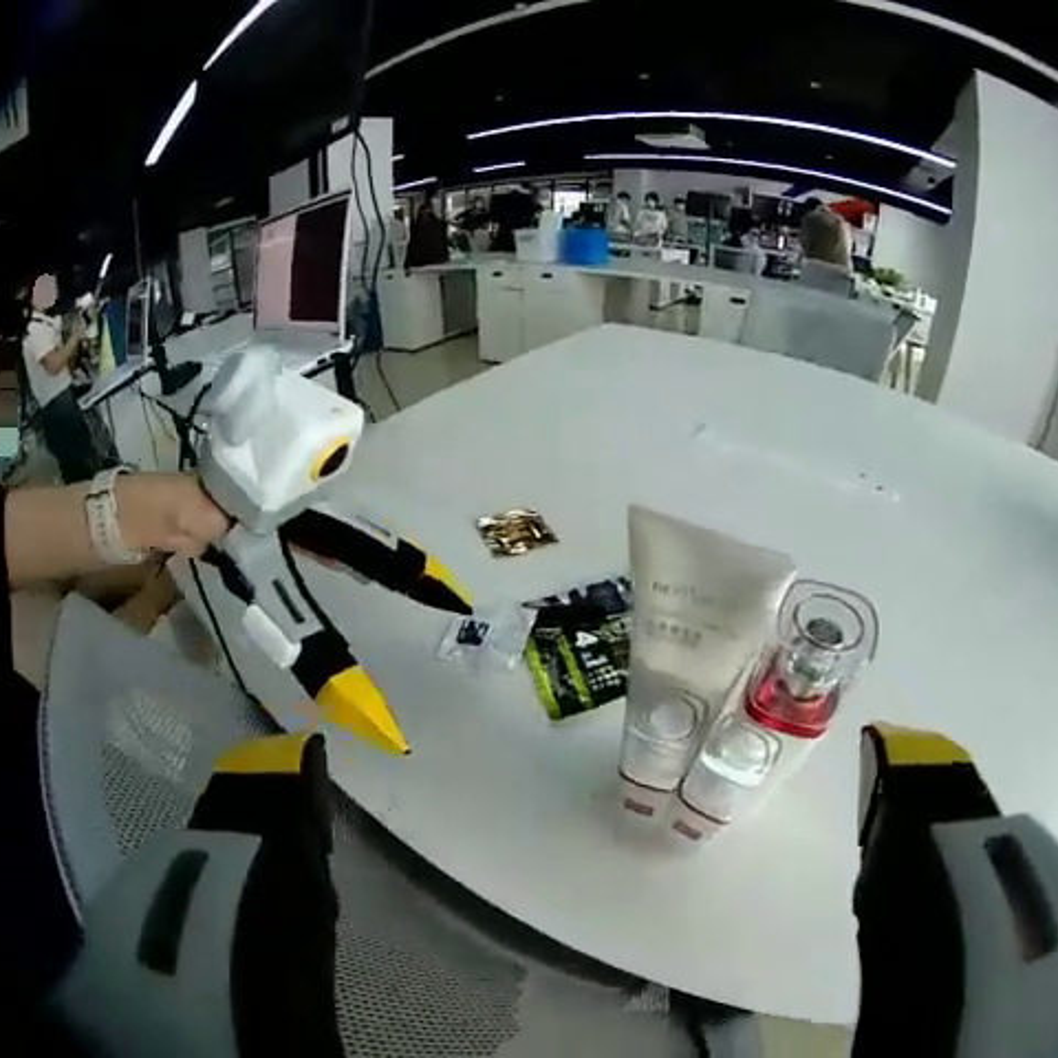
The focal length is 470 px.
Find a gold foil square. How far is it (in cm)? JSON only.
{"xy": [514, 530], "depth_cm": 44.9}
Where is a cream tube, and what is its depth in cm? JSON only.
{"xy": [691, 646], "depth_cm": 17.0}
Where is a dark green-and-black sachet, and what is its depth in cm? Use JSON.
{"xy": [583, 649], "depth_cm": 33.3}
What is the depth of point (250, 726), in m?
0.252
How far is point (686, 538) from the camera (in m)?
0.152
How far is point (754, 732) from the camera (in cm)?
15.6
